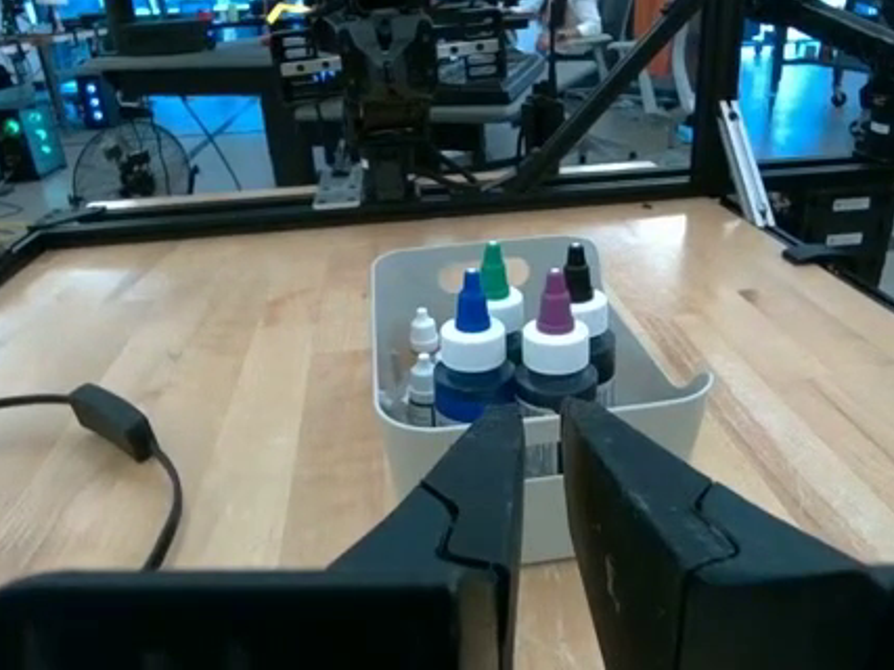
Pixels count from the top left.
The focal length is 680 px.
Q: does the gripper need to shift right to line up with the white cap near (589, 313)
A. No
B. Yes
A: B
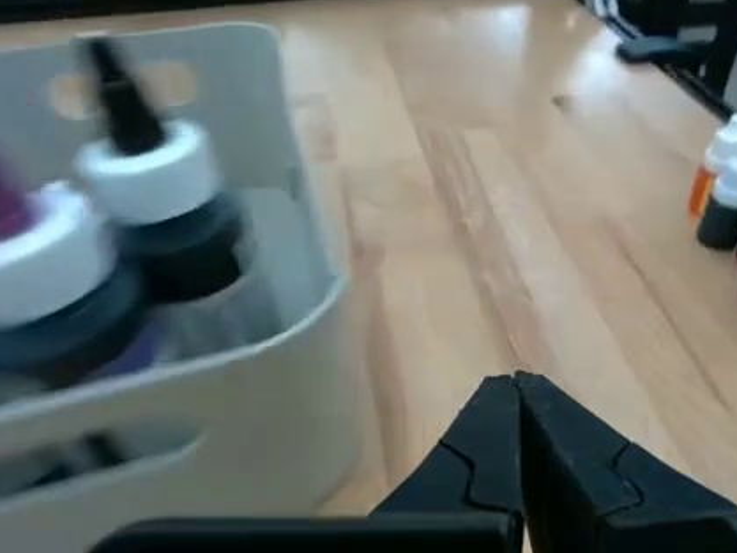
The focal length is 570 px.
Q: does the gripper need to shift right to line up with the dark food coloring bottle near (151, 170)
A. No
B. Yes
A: A
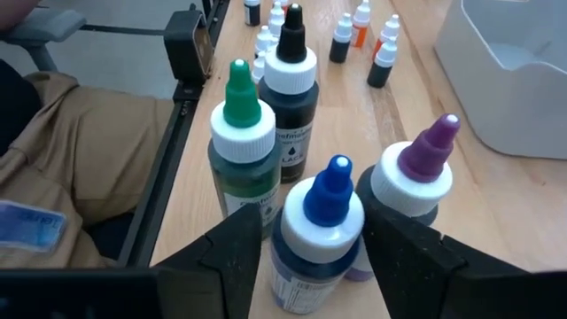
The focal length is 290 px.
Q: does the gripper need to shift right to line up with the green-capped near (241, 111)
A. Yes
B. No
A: B
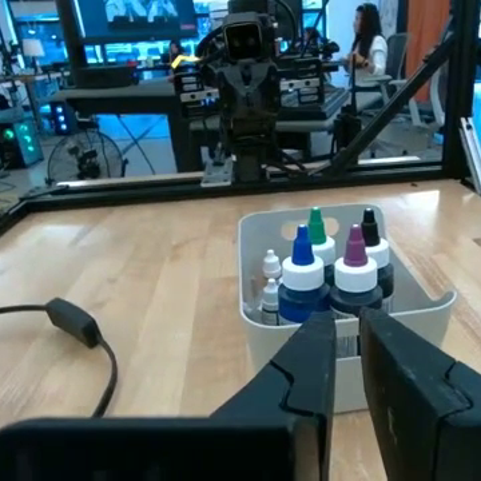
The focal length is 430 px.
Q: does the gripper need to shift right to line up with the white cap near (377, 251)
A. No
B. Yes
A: B
